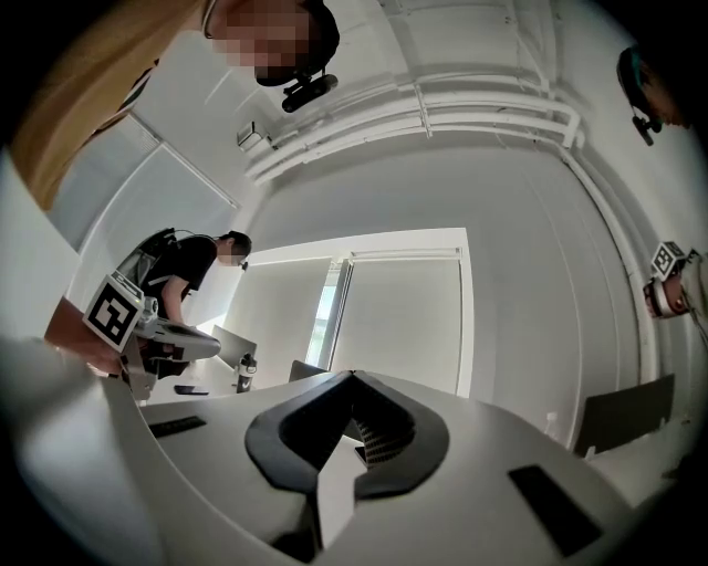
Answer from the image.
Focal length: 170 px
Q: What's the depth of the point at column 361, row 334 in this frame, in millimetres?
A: 970 millimetres
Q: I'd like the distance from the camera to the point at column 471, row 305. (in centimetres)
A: 61.1 centimetres
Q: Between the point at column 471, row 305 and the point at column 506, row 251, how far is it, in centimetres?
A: 33.6 centimetres
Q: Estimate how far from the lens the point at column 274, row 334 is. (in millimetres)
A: 1187 millimetres
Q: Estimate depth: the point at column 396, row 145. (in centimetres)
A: 138.9 centimetres
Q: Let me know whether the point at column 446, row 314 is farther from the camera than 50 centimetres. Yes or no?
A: yes
